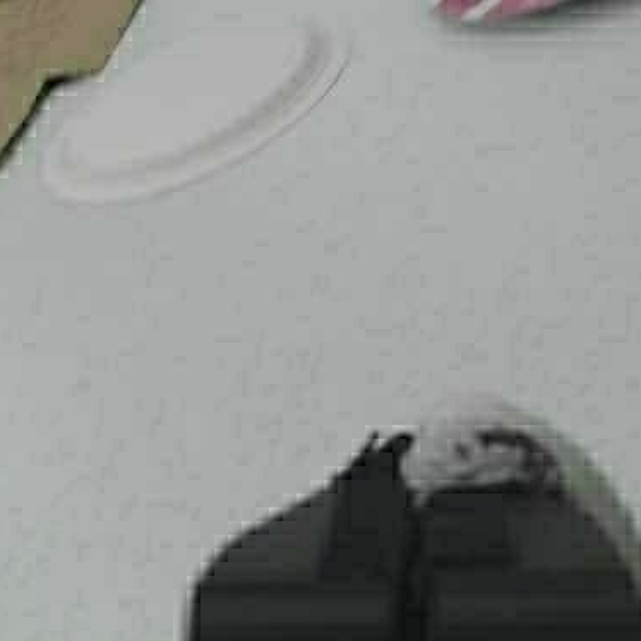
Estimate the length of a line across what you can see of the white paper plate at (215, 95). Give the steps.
True size ≈ 20.5 cm
Endpoints: (46, 178), (336, 36)
Apparent size = sqrt((336 - 46)^2 + (178 - 36)^2) = 323 px
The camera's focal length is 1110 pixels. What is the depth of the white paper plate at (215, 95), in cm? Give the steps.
Distance from the camera = focal length * true size / apparent size = 1110 * 20.5 / 323 = 70.4 cm
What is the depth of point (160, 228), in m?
0.601
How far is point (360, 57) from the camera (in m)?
0.684
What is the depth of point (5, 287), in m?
0.610
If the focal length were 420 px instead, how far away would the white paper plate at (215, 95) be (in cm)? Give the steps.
Distance from the camera = focal length * true size / apparent size = 420 * 20.5 / 323 = 26.7 cm
